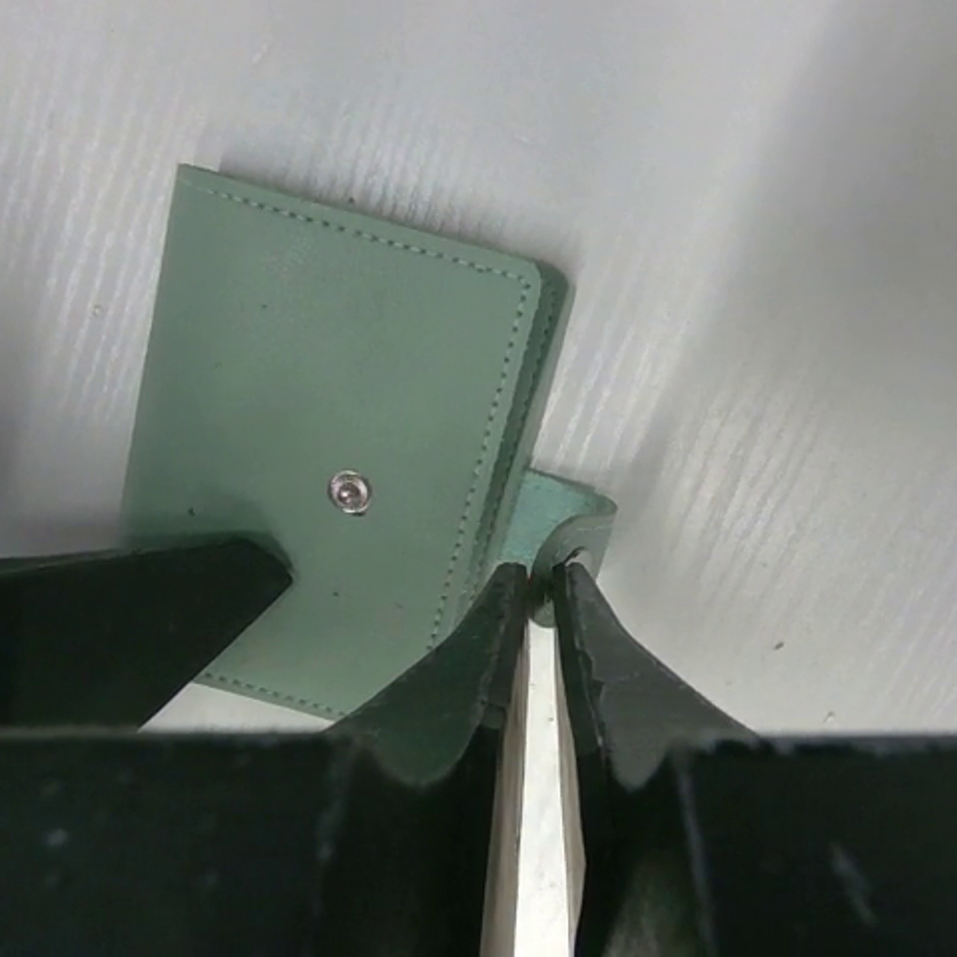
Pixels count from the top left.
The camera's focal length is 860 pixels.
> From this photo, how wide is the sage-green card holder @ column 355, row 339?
7.9 centimeters
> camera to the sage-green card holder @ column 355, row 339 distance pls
16.9 centimeters
